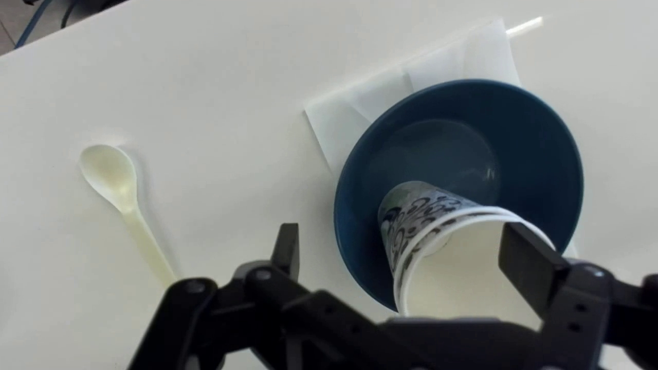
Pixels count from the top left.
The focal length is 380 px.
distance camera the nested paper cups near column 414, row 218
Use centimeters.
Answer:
22.7 centimeters
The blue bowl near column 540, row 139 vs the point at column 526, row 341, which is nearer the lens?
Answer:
The point at column 526, row 341
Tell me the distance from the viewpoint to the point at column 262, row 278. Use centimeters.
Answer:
11.2 centimeters
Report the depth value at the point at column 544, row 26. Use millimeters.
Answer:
294 millimeters
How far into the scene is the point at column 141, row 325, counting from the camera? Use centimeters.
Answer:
33.5 centimeters
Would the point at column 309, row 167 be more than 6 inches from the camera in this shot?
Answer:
Yes
